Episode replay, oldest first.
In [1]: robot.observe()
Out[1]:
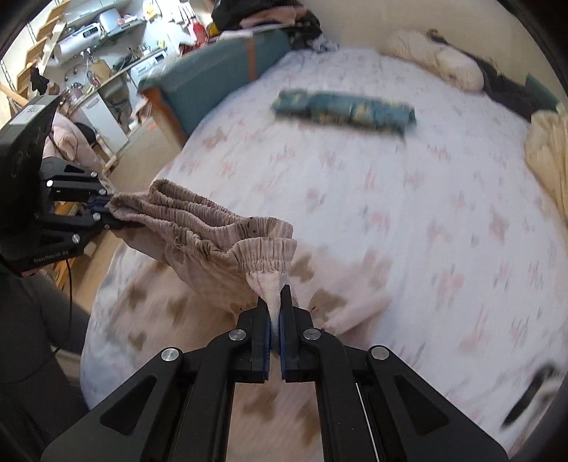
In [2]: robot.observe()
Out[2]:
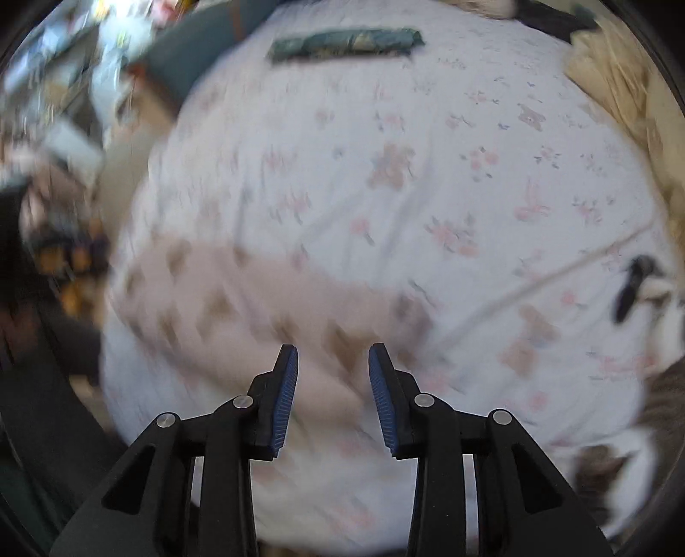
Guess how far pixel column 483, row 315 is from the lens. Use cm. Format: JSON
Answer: {"result_cm": 19.4}
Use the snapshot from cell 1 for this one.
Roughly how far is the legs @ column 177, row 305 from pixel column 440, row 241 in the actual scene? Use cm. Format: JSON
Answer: {"result_cm": 35.7}
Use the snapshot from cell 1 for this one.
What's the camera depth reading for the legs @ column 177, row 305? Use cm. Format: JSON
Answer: {"result_cm": 25.8}
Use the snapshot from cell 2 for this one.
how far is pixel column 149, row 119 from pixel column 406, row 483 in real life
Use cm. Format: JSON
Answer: {"result_cm": 116.9}
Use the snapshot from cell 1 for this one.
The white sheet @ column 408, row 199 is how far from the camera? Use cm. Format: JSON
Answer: {"result_cm": 27.3}
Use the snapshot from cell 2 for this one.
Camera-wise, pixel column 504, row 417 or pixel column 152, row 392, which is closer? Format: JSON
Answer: {"result": "pixel column 504, row 417"}
